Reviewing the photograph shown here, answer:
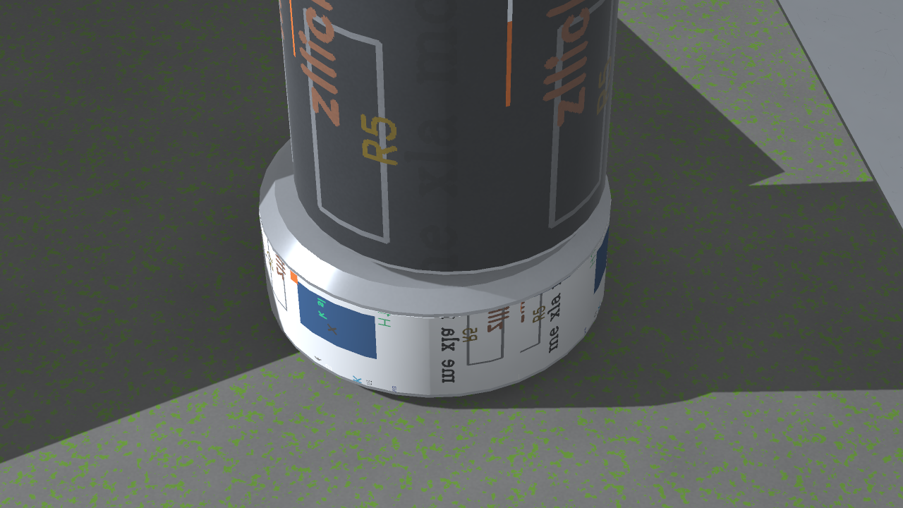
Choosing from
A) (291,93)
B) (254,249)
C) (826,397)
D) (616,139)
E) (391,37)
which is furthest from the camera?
(616,139)

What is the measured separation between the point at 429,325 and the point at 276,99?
0.437ft

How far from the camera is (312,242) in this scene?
1.278 ft

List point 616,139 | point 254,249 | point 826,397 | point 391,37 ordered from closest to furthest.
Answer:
point 391,37
point 826,397
point 254,249
point 616,139

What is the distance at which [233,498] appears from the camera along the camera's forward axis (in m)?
0.378

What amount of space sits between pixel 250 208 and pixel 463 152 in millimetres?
116

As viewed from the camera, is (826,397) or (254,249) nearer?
(826,397)

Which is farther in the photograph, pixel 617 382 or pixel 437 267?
pixel 617 382

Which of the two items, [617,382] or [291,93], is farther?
[617,382]

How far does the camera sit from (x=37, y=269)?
435mm

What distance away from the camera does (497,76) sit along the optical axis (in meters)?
0.341

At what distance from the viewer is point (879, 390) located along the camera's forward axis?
40.2 centimetres

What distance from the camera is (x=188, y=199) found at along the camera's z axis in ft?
1.495

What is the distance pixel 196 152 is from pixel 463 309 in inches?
4.94

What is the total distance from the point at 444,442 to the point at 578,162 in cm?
7.3

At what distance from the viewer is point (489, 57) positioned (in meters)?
0.337

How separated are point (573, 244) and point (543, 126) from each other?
0.144 feet

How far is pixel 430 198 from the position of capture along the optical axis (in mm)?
361

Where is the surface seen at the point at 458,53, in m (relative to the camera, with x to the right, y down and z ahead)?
(0.001, -0.040, 0.335)

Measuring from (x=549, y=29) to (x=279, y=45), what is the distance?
7.31 inches

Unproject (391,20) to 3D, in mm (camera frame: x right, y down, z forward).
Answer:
(-12, -46, 332)

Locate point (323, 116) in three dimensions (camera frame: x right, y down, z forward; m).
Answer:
(-0.027, -0.029, 0.360)

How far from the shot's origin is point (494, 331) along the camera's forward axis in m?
0.384
